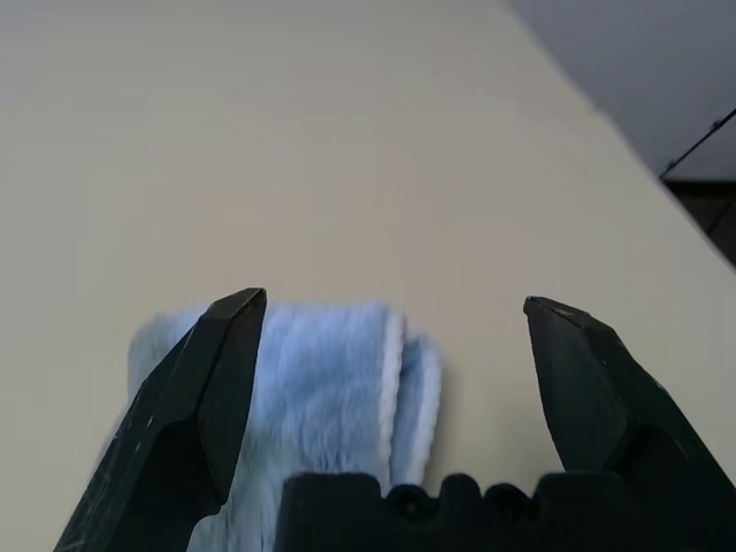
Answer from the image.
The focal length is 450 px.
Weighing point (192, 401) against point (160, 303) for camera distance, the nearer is point (192, 401).
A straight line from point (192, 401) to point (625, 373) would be 0.078 meters long.
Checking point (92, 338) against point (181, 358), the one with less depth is point (181, 358).
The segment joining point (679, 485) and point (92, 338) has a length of 0.235 meters.
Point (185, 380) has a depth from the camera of 0.081 meters.
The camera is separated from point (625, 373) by 0.084 meters.
